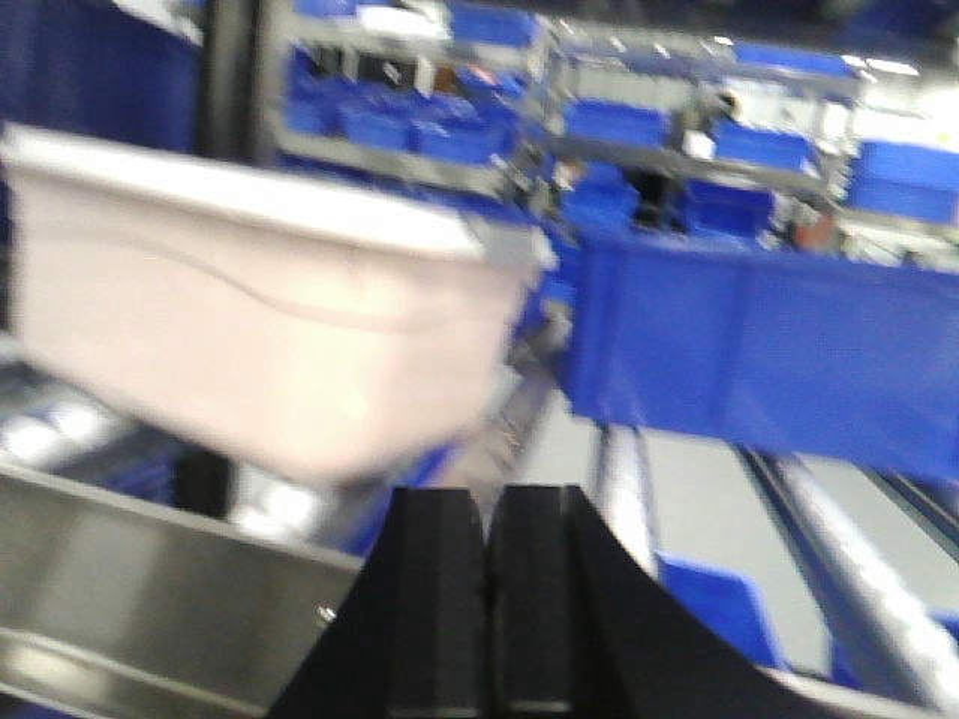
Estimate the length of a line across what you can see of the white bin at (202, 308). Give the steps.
Real span ~ 30.8 cm
Opposite edges: (12, 271), (499, 368)
Apparent span = sqrt((499 - 12)**2 + (368 - 271)**2) = 497 px
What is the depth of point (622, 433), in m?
0.610
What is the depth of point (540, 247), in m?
0.443
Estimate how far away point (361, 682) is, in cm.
7.2
